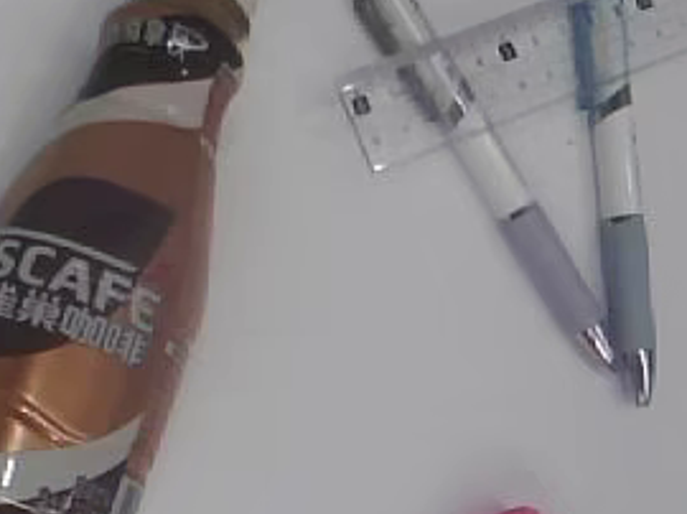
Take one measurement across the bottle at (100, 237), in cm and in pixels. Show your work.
True size ≈ 5.1 cm
Opposite edges: (2, 201), (205, 275)
Size in the image = √((205 - 2)² + (275 - 201)²) = 216 px
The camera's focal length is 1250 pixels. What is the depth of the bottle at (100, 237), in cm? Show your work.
Depth = focal length × true size / size in the image = 1250 × 5.1 / 216 = 29.5 cm
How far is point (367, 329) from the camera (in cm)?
35.5
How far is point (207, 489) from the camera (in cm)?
33.9
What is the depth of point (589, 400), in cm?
37.2
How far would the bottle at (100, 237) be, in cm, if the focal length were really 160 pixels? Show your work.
Depth = focal length × true size / size in the image = 160 × 5.1 / 216 = 3.8 cm
